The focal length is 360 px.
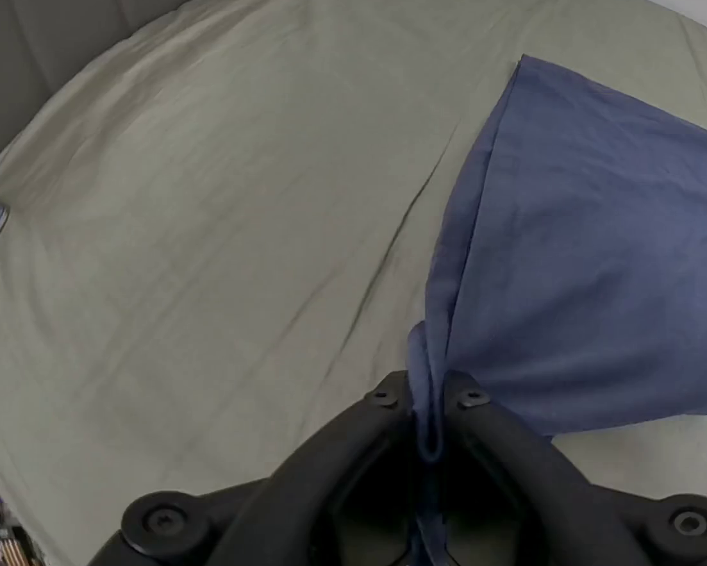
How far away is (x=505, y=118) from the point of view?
0.260 meters

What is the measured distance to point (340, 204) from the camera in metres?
0.240

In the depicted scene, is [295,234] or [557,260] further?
[295,234]

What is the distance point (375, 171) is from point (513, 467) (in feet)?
0.730

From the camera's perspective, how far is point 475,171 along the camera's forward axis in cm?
23.7

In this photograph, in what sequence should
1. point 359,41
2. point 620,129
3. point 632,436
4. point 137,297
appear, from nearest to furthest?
point 632,436 < point 137,297 < point 620,129 < point 359,41

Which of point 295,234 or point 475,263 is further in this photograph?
point 295,234

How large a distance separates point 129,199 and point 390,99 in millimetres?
239

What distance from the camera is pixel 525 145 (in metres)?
0.242

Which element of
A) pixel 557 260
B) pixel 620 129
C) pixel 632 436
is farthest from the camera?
pixel 620 129

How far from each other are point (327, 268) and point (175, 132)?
208 millimetres

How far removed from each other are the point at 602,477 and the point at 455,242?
0.162 m

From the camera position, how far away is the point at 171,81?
0.338m

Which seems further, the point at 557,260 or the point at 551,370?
the point at 557,260

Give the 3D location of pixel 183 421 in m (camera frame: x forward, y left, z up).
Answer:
(0.183, 0.095, -0.078)

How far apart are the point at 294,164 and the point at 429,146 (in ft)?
0.341

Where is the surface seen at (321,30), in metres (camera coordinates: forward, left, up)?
(0.366, 0.052, 0.297)

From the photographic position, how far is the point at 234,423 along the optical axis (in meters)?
0.181

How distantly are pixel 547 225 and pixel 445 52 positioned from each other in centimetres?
24.5

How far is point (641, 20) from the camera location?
402mm

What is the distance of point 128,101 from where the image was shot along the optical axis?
0.328m

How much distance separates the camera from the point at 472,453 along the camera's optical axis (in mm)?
74

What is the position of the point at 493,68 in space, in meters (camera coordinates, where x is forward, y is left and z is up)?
(0.308, -0.138, 0.220)
